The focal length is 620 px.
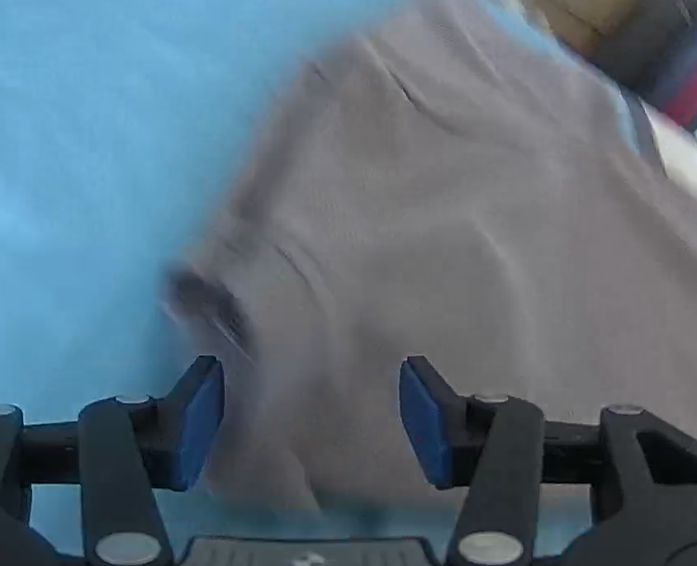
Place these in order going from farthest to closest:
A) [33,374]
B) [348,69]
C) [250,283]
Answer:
[348,69] → [250,283] → [33,374]

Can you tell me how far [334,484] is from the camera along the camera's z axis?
0.603ft

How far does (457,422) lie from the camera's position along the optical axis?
0.354ft

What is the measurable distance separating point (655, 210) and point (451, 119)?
0.17 metres

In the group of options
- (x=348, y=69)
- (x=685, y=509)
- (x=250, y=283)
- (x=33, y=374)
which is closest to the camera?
(x=685, y=509)

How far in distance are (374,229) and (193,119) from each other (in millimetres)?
93

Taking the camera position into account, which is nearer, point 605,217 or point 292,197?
point 292,197

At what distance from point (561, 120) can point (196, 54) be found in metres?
0.25

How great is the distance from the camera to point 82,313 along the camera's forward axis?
0.18m

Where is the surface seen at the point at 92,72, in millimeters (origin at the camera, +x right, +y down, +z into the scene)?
(-113, -93, 246)

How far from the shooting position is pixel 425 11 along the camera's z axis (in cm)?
41.6

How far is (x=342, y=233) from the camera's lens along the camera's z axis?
0.798ft

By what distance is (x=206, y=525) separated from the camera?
16.3cm

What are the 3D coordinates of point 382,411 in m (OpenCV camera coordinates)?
(0.012, 0.042, 0.202)

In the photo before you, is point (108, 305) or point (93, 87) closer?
point (108, 305)

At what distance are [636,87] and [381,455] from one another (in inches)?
47.27

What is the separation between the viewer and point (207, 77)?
27.8cm

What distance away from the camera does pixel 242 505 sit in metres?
0.17

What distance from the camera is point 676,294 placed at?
344 millimetres

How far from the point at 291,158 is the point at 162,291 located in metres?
0.09

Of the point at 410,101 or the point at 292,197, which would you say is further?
the point at 410,101

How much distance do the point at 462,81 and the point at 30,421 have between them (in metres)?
0.32

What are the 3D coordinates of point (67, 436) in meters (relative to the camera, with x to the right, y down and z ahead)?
(-0.045, 0.026, 0.091)
